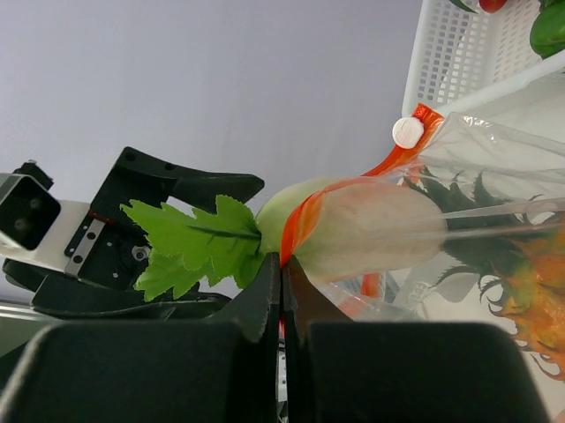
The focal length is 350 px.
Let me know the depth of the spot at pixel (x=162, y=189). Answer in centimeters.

28.6 cm.

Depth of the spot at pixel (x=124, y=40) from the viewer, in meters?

0.550 m.

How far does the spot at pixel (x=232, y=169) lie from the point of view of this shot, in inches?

26.0 in.

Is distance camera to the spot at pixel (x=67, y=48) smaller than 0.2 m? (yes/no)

No.

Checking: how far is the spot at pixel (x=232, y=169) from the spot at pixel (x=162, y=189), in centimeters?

38.1 cm.

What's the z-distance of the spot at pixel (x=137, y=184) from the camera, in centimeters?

28.4 cm.

